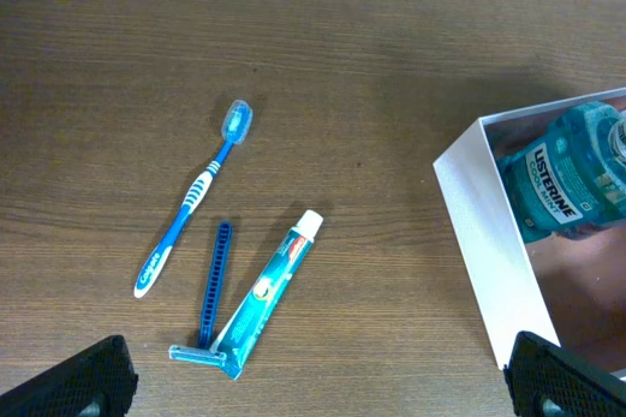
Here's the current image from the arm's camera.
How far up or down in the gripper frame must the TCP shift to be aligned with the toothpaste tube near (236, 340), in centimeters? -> Down by 14.9 centimeters.
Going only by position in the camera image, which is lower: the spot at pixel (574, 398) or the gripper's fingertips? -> The spot at pixel (574, 398).
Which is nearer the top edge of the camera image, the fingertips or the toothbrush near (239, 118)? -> The toothbrush near (239, 118).
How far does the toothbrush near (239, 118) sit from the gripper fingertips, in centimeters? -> 28.1 centimeters.
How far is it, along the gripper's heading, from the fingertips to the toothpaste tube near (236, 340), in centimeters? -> 16.0 centimeters.
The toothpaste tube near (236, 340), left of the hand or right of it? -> Left.
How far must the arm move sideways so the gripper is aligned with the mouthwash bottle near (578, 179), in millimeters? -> Right by 158 millimeters.
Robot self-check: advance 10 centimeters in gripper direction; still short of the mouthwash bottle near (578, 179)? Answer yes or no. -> Yes.
